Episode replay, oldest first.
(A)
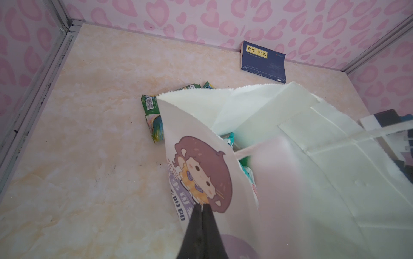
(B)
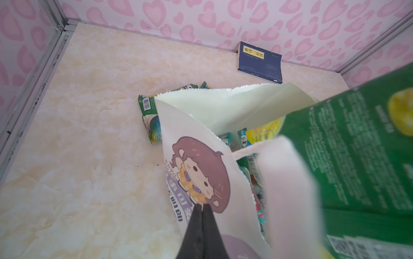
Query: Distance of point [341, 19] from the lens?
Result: Around 53.4 centimeters.
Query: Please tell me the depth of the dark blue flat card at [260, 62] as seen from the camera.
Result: Looks like 56.8 centimeters.
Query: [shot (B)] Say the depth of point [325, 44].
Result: Approximately 61.6 centimeters.
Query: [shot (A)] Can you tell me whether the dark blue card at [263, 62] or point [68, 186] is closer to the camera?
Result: Point [68, 186] is closer to the camera.
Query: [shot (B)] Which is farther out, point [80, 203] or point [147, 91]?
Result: Point [147, 91].
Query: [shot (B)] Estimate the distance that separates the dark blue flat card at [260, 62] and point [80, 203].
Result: ~66.4 centimeters
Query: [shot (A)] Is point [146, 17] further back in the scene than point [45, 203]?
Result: Yes.
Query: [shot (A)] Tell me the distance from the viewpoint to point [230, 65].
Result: The depth is 53.2 centimeters.
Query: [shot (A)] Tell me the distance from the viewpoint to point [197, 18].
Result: The depth is 49.9 centimeters.
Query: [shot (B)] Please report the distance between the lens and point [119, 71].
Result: Point [119, 71] sits about 41.3 centimeters away.
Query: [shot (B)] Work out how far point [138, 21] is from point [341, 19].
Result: My estimate is 73.7 centimeters.
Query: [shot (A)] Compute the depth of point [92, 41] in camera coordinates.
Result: I'd say 43.7 centimeters.
